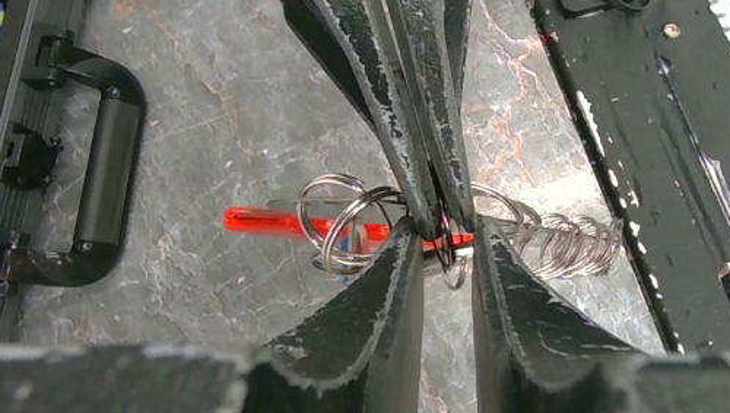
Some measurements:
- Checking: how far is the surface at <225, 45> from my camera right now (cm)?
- 43.2 centimeters.
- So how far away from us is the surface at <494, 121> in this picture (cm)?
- 39.7 centimeters.
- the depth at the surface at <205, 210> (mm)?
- 407 millimeters.
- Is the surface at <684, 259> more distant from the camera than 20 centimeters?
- Yes.
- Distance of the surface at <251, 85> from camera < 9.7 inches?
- No.
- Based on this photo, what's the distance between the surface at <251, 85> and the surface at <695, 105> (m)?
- 0.290 meters.
